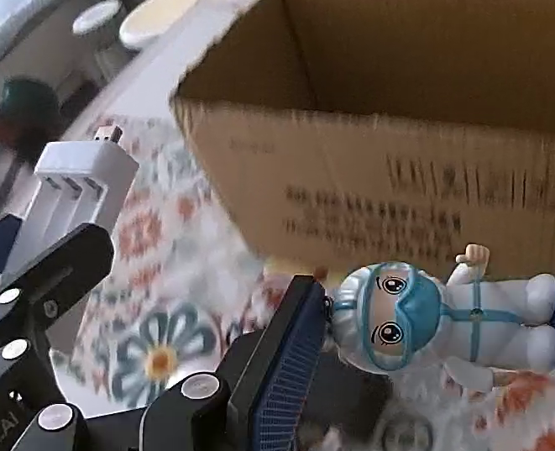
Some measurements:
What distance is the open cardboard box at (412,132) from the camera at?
Roughly 21 cm.

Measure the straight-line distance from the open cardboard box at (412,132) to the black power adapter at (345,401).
I get 15 cm.

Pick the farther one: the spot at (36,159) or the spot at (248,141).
The spot at (36,159).

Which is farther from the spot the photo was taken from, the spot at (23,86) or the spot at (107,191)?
The spot at (23,86) is further away.

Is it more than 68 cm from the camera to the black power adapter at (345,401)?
no

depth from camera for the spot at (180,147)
Estimated at 52 cm.

